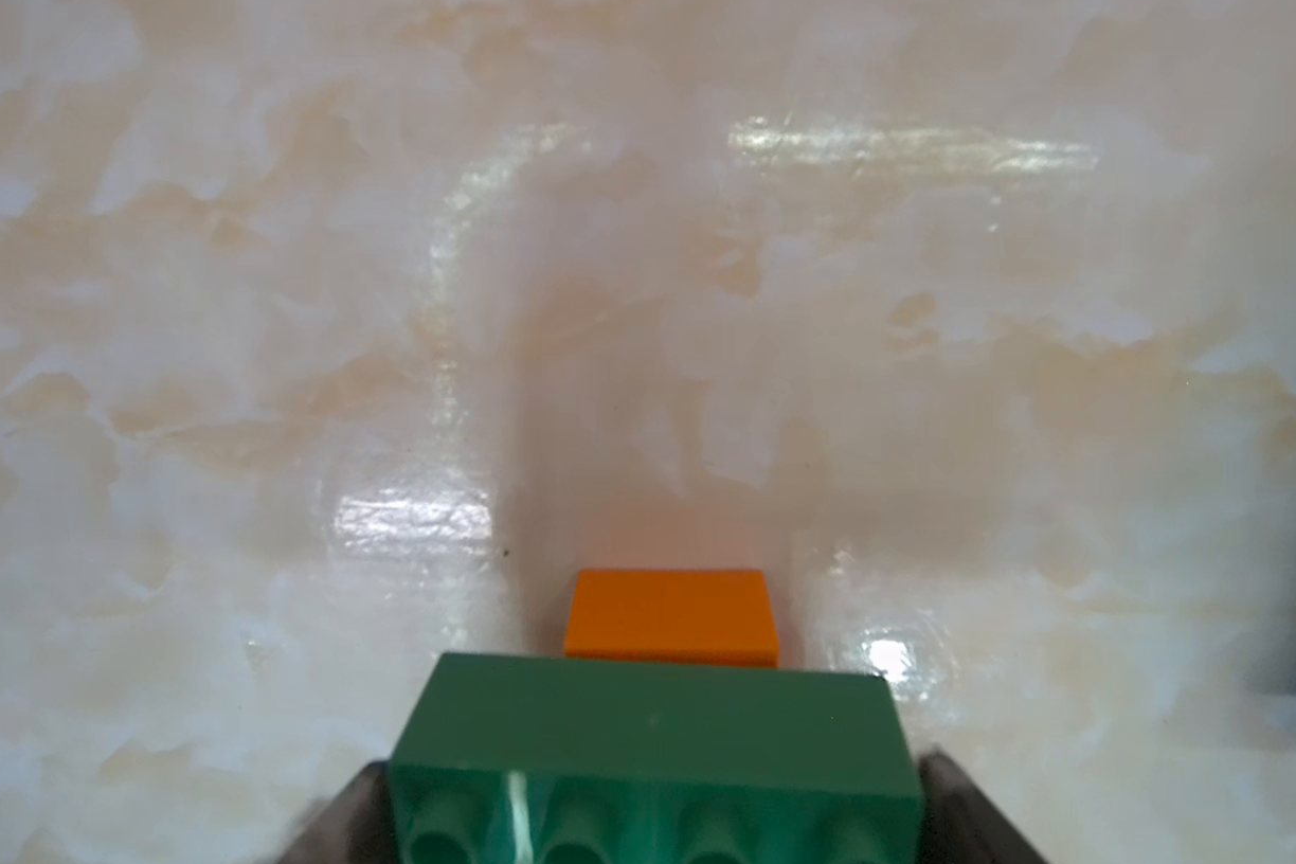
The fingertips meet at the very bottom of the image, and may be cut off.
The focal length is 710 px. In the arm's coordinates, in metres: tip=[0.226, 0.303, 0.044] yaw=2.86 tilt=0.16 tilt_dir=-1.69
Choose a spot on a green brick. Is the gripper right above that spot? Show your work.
Green brick: at (703, 835)
Where the gripper would land: (648, 810)
Gap right in the image ≈ 0.006 m
Gap up in the image ≈ 0.009 m, ignoring height (the point only appears below the landing spot because of the viewpoint)
Image right, in the arm's axes = (cos(yaw), sin(yaw)) = (cos(2.86), sin(2.86)) = (-0.961, 0.278)
Image up, in the arm's axes = (-sin(yaw), cos(yaw)) = (-0.278, -0.961)
Move = gap right · image right + gap up · image up = 0.006 · (-0.961, 0.278) + 0.009 · (-0.278, -0.961) = (-0.008, -0.007) m
New position = tip + move = (0.226, 0.303) + (-0.008, -0.007) = (0.218, 0.296) m
Distance to move = √((-0.008)² + (-0.007)²) = 0.011 m
Lined up (within 0.02 m)? 0.011 < 0.02, so yes
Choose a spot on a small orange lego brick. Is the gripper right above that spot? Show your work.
Small orange lego brick: at (647, 615)
Where the gripper would land: (648, 810)
Gap right in the image ≈ -0.001 m
Gap up in the image ≈ 0.014 m
Image right, in the arm's axes = (cos(yaw), sin(yaw)) = (cos(2.86), sin(2.86)) = (-0.961, 0.278)
Image up, in the arm's axes = (-sin(yaw), cos(yaw)) = (-0.278, -0.961)
Move = gap right · image right + gap up · image up = -0.001 · (-0.961, 0.278) + 0.014 · (-0.278, -0.961) = (-0.003, -0.014) m
New position = tip + move = (0.226, 0.303) + (-0.003, -0.014) = (0.223, 0.289) m
Distance to move = √((-0.003)² + (-0.014)²) = 0.014 m
Lined up (within 0.02 m)? 0.014 < 0.02, so yes
